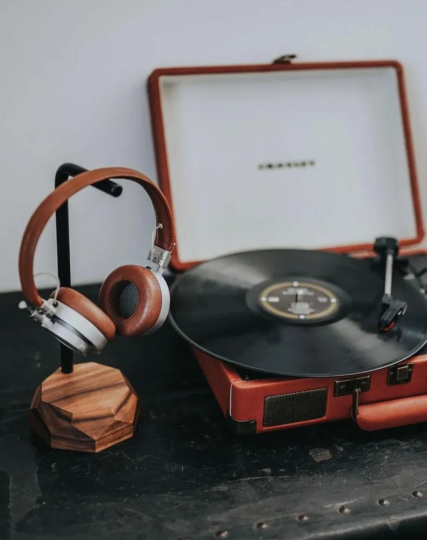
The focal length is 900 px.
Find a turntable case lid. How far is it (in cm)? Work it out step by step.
Position in the image: (284, 157)
Edges: (157, 153), (414, 161)
Span in the image = √((414 − 157)² + (161 − 153)²) = 257 px
True span ≈ 37.5 cm
Depth = focal length × true span / span in the image = 900 × 37.5 / 257 = 131.3 cm
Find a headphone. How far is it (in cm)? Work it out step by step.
Position in the image: (119, 289)
Edges: (82, 353), (129, 169)
Span in the image = √((129 − 82)² + (353 − 169)²) = 190 px
True span ≈ 18.6 cm
Depth = focal length × true span / span in the image = 900 × 18.6 / 190 = 88.1 cm
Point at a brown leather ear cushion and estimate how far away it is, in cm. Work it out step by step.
Position in the image: (144, 303)
Edges: (125, 264), (139, 335)
Span in the image = √((139 − 125)² + (335 − 264)²) = 72 px
True span ≈ 7.3 cm
Depth = focal length × true span / span in the image = 900 × 7.3 / 72 = 91.2 cm
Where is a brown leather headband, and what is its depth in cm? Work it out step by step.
Position in the image: (64, 196)
Edges: (21, 248), (157, 187)
Span in the image = √((157 − 21)² + (248 − 187)²) = 149 px
True span ≈ 13.9 cm
Depth = focal length × true span / span in the image = 900 × 13.9 / 149 = 84.0 cm
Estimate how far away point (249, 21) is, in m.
1.238
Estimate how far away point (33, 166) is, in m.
1.208
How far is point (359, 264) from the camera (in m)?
1.206
